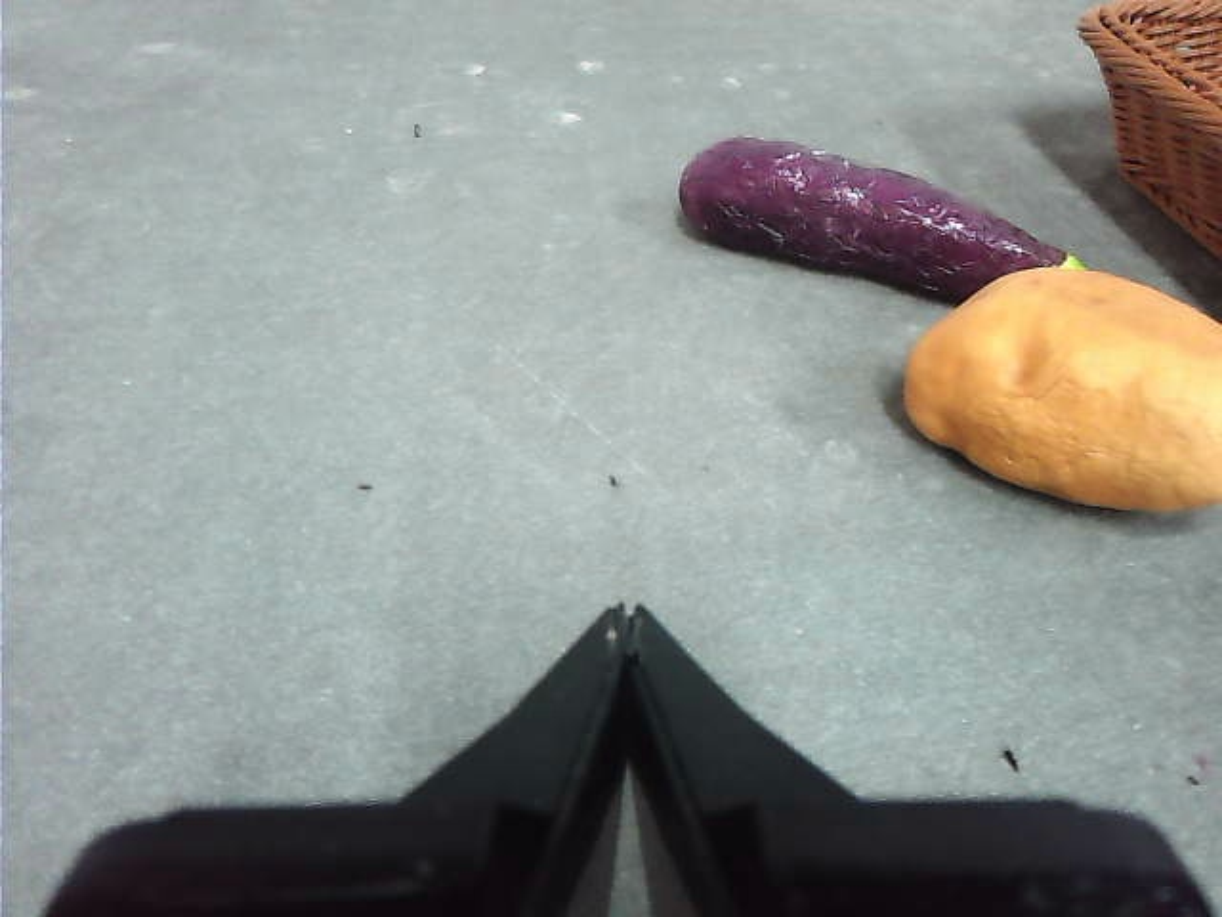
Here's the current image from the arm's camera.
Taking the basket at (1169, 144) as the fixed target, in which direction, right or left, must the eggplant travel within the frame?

right

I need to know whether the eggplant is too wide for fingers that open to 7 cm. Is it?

No.

